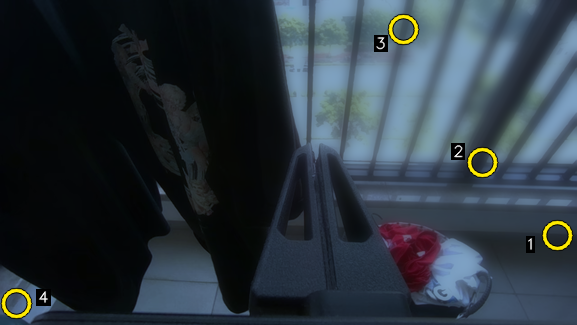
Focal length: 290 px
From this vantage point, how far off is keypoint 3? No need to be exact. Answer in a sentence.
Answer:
Measured from the camera, keypoint 3 is 0.80 m away.
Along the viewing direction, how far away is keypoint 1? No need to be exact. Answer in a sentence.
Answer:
Looking through the camera, keypoint 1 is about 1.24 m away.
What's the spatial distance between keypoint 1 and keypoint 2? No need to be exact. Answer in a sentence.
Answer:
In the real scene, keypoint 1 and keypoint 2 are separated by 0.51 m, point to point.
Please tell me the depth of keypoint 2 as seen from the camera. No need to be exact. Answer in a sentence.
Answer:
Measured from the camera, keypoint 2 is 1.14 m away.
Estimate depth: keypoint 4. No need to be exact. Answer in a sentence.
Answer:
The distance from the camera to keypoint 4 comes out to 1.05 m.
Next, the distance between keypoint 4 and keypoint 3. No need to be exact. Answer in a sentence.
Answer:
The segment joining keypoint 4 and keypoint 3 has a length of 1.58 m.
